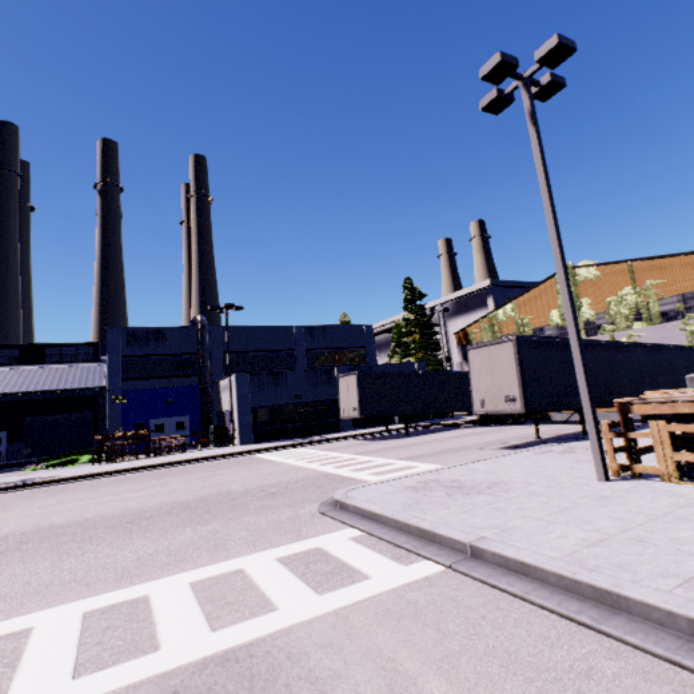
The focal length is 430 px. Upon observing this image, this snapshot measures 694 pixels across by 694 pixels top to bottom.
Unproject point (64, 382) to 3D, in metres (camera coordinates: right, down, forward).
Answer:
(-22.87, 2.82, 34.62)

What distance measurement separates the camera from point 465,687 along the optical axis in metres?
3.82

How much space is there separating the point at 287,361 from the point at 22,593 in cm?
3409

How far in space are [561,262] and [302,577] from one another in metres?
8.46

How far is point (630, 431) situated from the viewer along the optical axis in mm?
9459

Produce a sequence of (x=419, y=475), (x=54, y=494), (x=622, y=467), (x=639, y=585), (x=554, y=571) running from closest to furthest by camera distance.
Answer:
1. (x=639, y=585)
2. (x=554, y=571)
3. (x=622, y=467)
4. (x=419, y=475)
5. (x=54, y=494)

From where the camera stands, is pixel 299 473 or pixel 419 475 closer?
pixel 419 475

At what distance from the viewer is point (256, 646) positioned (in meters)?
4.80

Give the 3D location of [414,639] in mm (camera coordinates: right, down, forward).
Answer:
(703, 3051, 4617)

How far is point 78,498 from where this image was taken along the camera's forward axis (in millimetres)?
16138

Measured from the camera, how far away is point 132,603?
626 centimetres

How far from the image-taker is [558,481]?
976cm

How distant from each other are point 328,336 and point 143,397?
17.8 meters

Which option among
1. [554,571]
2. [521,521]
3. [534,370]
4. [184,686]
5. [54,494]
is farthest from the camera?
[54,494]

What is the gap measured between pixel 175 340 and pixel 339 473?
1017 inches

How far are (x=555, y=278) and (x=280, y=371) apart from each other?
21275 millimetres

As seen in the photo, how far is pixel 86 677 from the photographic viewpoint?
4566 mm

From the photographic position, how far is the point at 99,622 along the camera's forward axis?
5.78 metres

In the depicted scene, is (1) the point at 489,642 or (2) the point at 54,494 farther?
(2) the point at 54,494

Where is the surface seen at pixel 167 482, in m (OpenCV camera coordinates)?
(-7.39, 5.55, 17.82)

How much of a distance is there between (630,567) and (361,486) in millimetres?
7006

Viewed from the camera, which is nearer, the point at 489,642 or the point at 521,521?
the point at 489,642

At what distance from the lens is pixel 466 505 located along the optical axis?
8.57 meters
